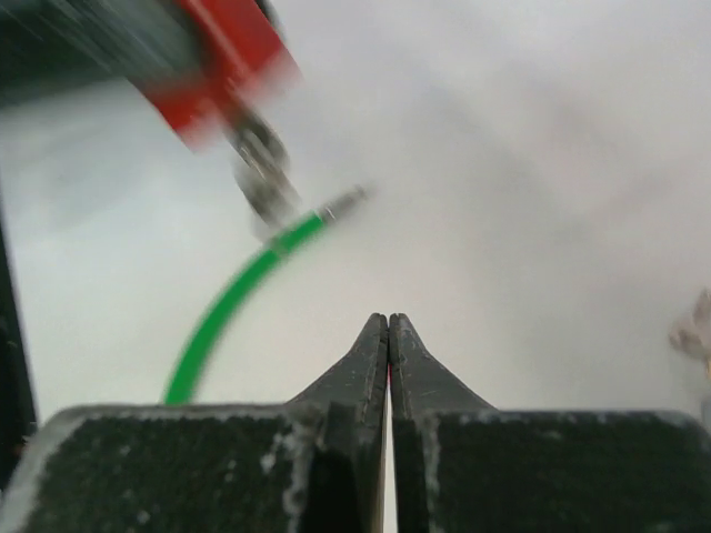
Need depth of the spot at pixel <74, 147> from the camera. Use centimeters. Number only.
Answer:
40.2
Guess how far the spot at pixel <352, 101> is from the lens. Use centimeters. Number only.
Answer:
37.4
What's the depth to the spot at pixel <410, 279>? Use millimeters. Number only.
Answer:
290
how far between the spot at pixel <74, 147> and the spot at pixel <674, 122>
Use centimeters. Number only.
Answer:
45.6
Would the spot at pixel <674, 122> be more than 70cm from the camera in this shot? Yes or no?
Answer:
No.
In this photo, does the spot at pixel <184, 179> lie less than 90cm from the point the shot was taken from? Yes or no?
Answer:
Yes.
